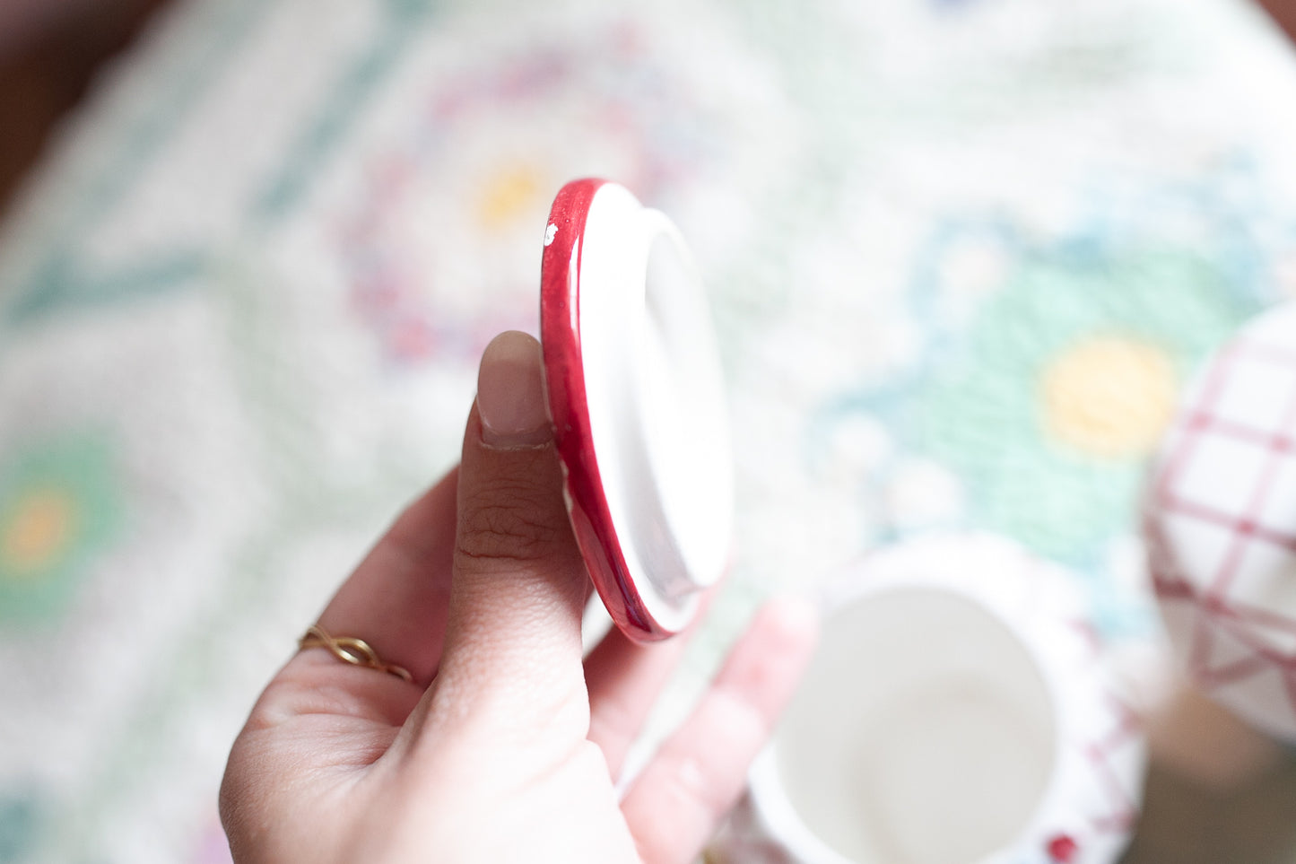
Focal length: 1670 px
Measured along its longest side, the ceramic lid at x=634, y=405 is about 7 centimetres.
Of the ceramic lid at x=634, y=405 and the gold ring at x=350, y=651, the one sitting further away is the gold ring.
At its longest, the gold ring at x=350, y=651 measures roughly 2 centimetres.
